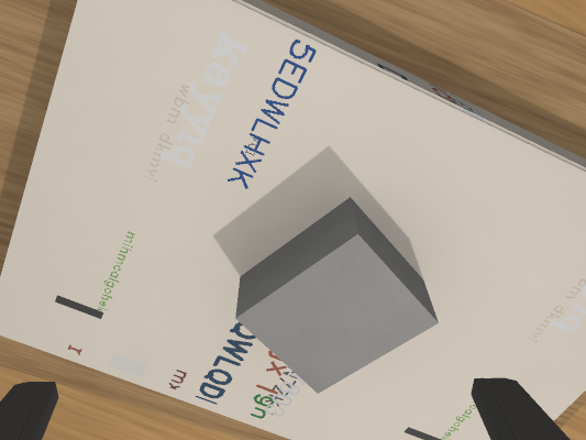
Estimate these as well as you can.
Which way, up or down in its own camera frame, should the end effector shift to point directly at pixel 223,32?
up

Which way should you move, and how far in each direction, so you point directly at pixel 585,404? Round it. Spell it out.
right fifteen centimetres and down twelve centimetres

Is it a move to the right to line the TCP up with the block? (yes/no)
yes

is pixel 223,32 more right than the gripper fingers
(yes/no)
no

